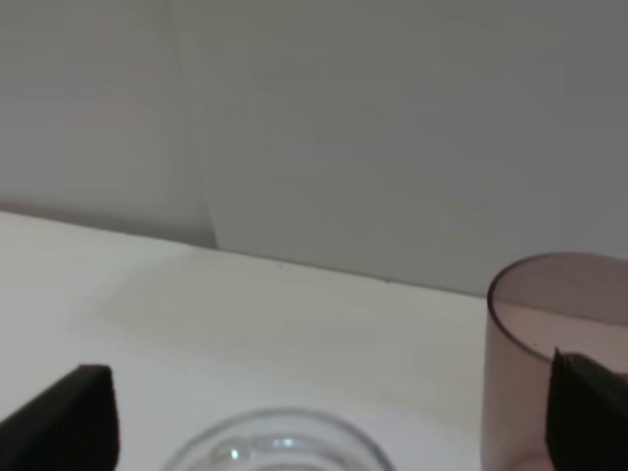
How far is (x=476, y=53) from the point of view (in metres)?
0.346

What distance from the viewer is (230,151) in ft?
1.525

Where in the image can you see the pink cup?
(553, 340)

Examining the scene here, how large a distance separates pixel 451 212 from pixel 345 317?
0.102 m

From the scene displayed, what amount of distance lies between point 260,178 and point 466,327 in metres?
0.192

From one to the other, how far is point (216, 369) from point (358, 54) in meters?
0.219

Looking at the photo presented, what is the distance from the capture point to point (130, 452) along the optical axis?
1.049ft

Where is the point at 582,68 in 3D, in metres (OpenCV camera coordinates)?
(0.147, -0.093, 0.324)

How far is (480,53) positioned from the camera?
34.5cm

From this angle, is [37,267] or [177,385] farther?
[37,267]

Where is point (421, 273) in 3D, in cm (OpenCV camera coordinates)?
(8.0, 2.5, 43.3)

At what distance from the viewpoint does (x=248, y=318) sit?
418mm

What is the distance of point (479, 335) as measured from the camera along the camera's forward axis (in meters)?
0.387

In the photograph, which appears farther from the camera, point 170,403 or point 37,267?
point 37,267

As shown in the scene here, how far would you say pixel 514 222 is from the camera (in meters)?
0.384

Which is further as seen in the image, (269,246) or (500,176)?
(269,246)

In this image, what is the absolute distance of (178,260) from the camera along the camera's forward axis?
19.66 inches

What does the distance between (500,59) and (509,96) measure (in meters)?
0.022
